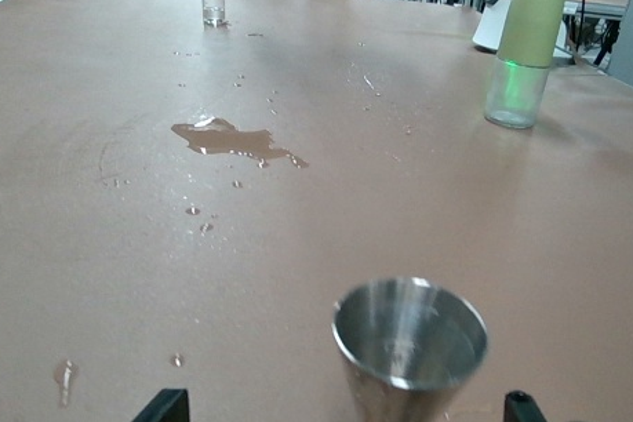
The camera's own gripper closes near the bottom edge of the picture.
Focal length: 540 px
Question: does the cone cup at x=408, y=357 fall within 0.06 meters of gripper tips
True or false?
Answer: True.

